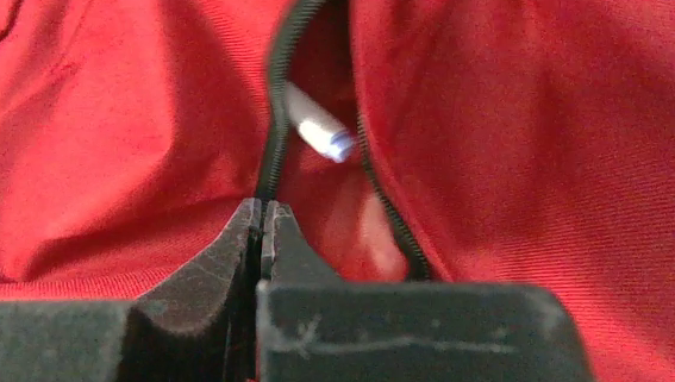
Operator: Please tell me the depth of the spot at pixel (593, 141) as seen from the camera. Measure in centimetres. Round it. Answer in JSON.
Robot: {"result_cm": 16}
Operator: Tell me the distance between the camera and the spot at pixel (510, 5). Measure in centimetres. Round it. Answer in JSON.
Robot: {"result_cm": 17}
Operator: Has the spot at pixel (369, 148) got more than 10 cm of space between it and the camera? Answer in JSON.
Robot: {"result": true}
